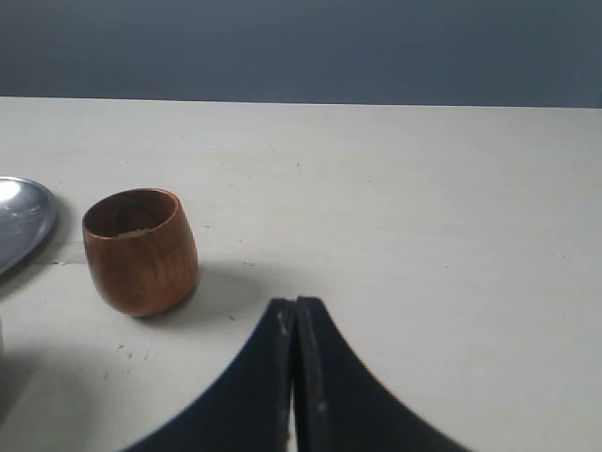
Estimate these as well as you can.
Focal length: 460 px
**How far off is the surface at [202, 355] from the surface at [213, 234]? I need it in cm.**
13.5 cm.

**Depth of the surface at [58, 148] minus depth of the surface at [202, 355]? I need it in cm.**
25.7 cm.

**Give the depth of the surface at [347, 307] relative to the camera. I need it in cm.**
35.6 cm.

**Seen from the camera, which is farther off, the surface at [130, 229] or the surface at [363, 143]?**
The surface at [363, 143].

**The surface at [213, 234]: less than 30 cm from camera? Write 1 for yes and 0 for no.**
0

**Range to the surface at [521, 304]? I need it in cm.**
35.5 cm.

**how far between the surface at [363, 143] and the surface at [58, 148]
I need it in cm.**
38.1 cm.

